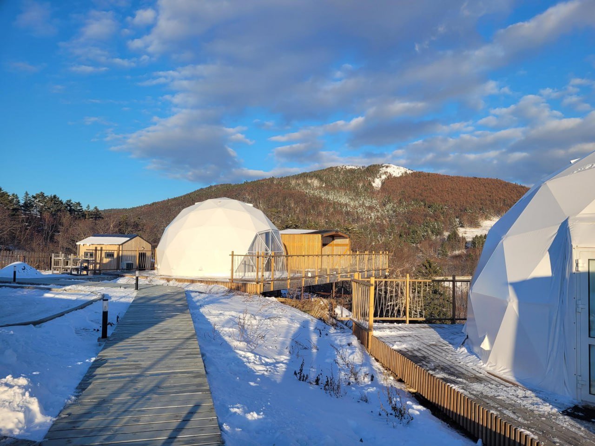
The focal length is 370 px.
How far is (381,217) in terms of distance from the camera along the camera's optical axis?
71250mm

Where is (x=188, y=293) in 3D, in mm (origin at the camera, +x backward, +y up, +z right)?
(-13422, -2528, -3896)

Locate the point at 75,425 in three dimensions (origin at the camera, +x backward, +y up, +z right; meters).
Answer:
(-3.46, -1.87, -2.05)

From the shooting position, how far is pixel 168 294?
12422 millimetres

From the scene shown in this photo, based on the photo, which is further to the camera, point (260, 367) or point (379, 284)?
point (379, 284)

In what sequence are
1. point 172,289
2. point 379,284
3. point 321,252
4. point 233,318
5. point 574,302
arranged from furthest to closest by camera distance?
point 321,252, point 379,284, point 172,289, point 233,318, point 574,302

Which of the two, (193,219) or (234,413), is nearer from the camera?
(234,413)

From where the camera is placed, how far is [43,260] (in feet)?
90.8

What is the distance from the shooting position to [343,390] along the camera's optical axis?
609 cm

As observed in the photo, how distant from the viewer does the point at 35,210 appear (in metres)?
48.2

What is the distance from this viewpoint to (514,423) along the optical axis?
414cm

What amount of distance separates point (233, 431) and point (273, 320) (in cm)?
653

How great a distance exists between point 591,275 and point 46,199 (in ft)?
189

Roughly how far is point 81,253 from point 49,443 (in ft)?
82.9

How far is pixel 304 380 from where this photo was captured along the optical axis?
6254 millimetres

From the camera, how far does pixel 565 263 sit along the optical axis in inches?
204

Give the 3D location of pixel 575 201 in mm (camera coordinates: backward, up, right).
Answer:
(-5613, 318, 4169)

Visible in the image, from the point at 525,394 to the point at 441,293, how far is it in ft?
59.5

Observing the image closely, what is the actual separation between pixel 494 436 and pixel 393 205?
252 feet

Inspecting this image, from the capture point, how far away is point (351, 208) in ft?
248

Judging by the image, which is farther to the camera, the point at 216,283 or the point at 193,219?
the point at 193,219

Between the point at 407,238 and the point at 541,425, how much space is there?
170ft

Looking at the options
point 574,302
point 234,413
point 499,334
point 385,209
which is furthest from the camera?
point 385,209
